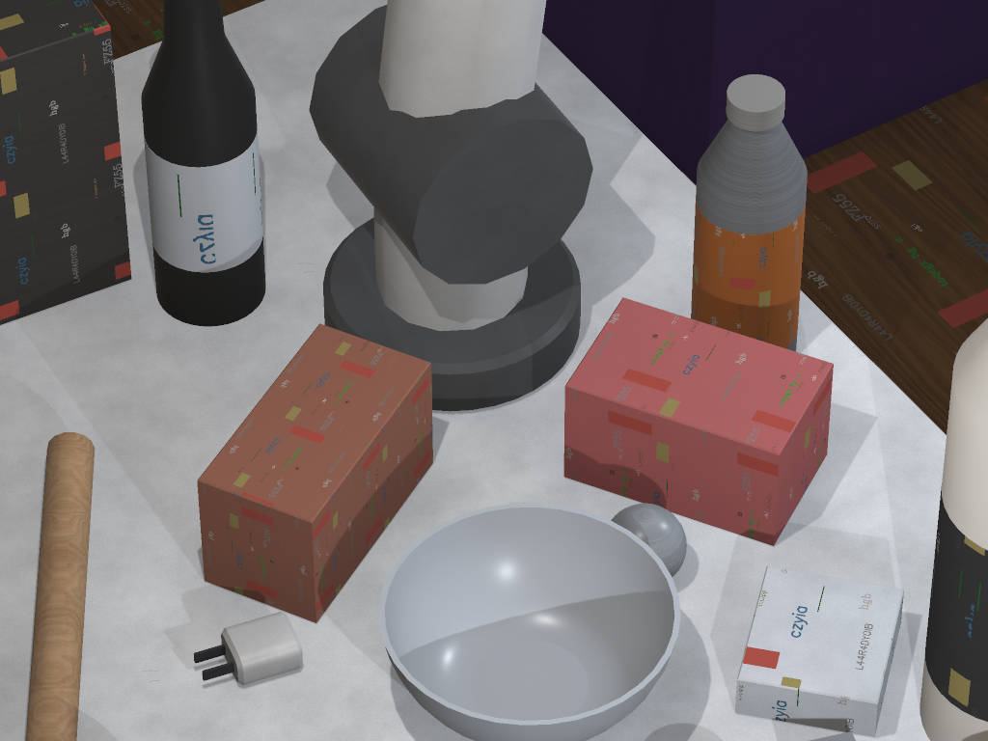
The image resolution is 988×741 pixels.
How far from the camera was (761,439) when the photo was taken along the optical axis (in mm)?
2173

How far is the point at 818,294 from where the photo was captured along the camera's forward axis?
11.398 feet

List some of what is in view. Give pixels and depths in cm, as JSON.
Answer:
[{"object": "bottle", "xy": [751, 219], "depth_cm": 222.0}, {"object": "box", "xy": [316, 472], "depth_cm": 214.7}]

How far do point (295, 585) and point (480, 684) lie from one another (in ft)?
0.35

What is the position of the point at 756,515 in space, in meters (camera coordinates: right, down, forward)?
(0.135, 0.074, 2.202)

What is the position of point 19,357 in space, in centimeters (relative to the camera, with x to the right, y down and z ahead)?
(-25.5, -0.7, 231.5)

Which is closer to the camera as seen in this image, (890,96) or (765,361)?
(765,361)

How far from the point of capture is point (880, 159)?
359.3 centimetres

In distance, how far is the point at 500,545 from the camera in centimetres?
216.2

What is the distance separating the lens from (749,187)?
2211 mm

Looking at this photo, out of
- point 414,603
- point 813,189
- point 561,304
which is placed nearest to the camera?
point 414,603

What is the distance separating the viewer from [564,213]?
7.320ft

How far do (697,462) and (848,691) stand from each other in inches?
6.23

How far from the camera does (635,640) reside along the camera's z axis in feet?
7.02

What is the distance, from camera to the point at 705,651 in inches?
85.06

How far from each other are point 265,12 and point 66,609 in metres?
0.51

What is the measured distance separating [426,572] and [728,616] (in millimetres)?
158

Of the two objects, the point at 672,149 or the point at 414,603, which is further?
the point at 672,149
